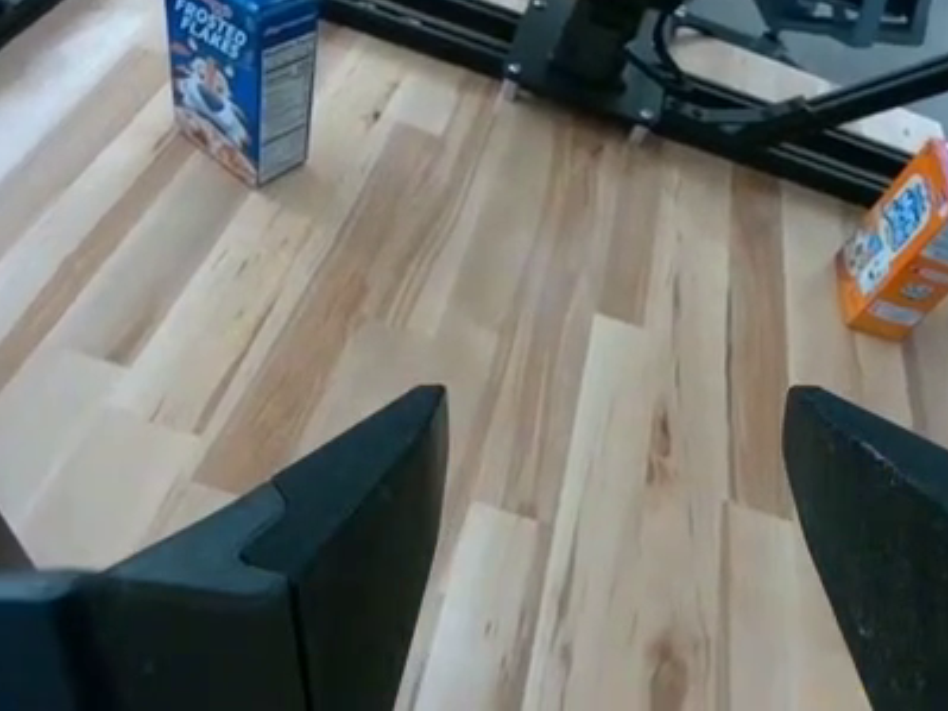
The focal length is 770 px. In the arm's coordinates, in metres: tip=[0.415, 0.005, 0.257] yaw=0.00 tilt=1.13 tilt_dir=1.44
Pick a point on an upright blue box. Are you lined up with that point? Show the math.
Upright blue box: at (243, 51)
Going straight down, the gripper lands: below the picture
Error right in the picture ≈ -0.142 m
Error up in the picture ≈ 0.308 m
Picture right, in the arm's axes = (cos(yaw), sin(yaw)) = (cos(0.00), sin(0.00)) = (1.000, 0.000)
Picture up, in the arm's axes = (-sin(yaw), cos(yaw)) = (0.000, 1.000)
Move = error right × picture right + error up × picture up = -0.142 × (1.000, 0.000) + 0.308 × (0.000, 1.000) = (-0.142, 0.308) m
New position = tip + move = (0.415, 0.005) + (-0.142, 0.308) = (0.273, 0.313) m
Distance to move = √((-0.142)² + 0.308²) = 0.339 m
Lined up (within 0.02 m)? 0.339 ≥ 0.02, so no
